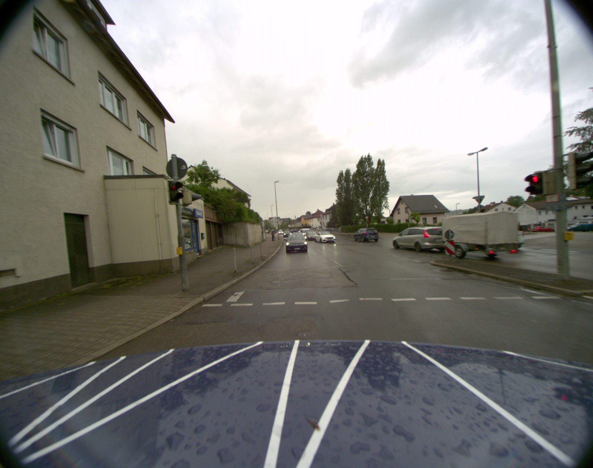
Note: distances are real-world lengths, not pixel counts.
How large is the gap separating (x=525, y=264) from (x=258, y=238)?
80.2ft

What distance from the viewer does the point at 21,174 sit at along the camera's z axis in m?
5.10

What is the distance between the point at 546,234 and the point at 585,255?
17.0 ft

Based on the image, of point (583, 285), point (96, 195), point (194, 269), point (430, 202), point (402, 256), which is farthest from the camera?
point (430, 202)

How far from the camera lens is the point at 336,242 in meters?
25.7

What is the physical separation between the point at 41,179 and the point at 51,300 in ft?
10.6

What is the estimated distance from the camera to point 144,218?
26.3 feet

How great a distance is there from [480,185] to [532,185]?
26286mm

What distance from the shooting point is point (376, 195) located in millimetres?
45562

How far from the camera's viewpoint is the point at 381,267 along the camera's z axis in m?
9.17

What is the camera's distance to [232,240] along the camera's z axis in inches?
869

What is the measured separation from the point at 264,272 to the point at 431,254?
9.54m

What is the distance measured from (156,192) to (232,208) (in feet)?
39.6

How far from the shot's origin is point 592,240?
54.1 ft

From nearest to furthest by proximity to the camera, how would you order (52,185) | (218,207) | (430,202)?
(52,185), (218,207), (430,202)

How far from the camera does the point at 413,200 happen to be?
50306 mm

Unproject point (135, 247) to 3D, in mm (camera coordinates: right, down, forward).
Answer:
(-6254, 422, 8009)

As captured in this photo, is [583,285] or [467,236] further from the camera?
[467,236]

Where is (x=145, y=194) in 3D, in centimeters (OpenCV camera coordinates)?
(-587, -161, 801)

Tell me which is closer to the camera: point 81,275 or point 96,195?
point 81,275

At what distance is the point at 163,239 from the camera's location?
26.9 ft

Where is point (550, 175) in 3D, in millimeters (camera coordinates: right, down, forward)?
(6231, -1502, 5137)
